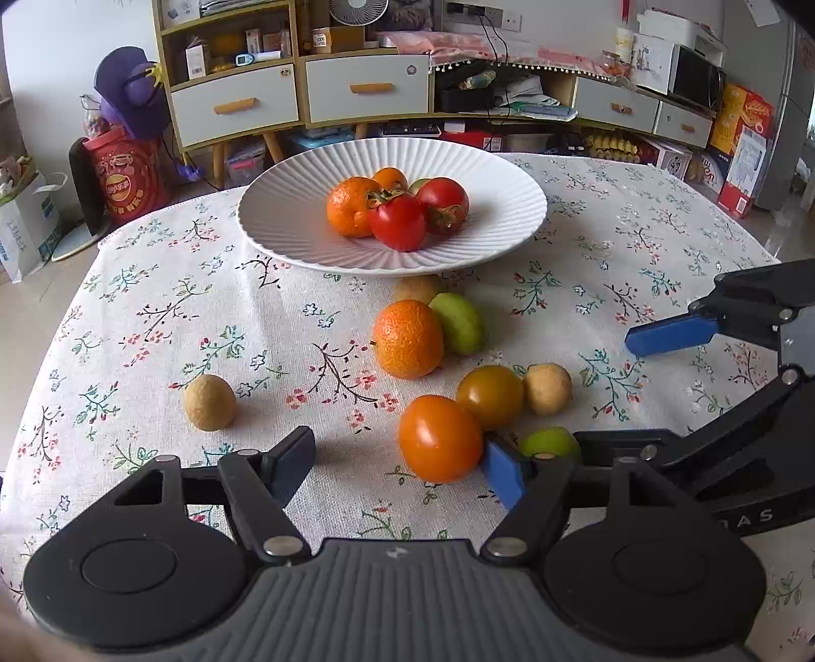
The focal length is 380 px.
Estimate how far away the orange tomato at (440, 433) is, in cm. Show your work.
Real span ≈ 3.3 cm
Endpoints: (440, 395), (440, 482)
Span in pixels = 482 - 395 = 87 px
Distance = focal length · real span / span in pixels = 380 · 3.3 / 87 = 14.4 cm
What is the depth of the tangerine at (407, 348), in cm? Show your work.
Real span ≈ 3.6 cm
Endpoints: (405, 299), (409, 379)
Span in pixels = √((409 - 405)² + (379 - 299)²) = 80 px
Distance = focal length · real span / span in pixels = 380 · 3.6 / 80 = 17.1 cm
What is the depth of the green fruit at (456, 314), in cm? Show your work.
Real span ≈ 3.2 cm
Endpoints: (448, 293), (471, 354)
Span in pixels = √((471 - 448)² + (354 - 293)²) = 65 px
Distance = focal length · real span / span in pixels = 380 · 3.2 / 65 = 18.7 cm
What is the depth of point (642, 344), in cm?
17.8
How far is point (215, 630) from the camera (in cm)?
3.8
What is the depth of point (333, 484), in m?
0.148
